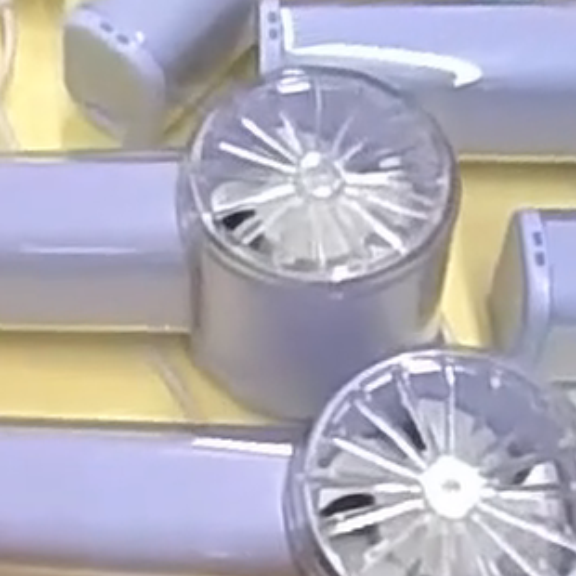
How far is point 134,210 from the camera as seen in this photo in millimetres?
293

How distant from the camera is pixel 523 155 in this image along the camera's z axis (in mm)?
356

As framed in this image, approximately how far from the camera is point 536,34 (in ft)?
1.113

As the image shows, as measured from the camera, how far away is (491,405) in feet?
0.899

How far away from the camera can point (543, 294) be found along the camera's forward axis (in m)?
0.306

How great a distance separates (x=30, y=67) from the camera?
0.376m

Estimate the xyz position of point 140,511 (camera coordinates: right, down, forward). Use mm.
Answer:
(-27, 41, 262)

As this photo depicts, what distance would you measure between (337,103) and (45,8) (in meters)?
0.112

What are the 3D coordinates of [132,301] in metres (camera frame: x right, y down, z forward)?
(-0.034, 0.003, 0.310)

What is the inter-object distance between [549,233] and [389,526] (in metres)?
0.089

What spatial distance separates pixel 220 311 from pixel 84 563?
68 mm

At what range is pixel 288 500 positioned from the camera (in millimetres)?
261

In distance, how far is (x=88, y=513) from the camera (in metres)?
0.262

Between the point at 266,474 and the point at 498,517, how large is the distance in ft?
0.138

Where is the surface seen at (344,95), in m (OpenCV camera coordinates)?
(0.012, -0.041, 0.301)

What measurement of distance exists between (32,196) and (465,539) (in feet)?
0.371

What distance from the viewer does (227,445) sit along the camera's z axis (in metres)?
0.269

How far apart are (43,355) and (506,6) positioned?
0.447ft
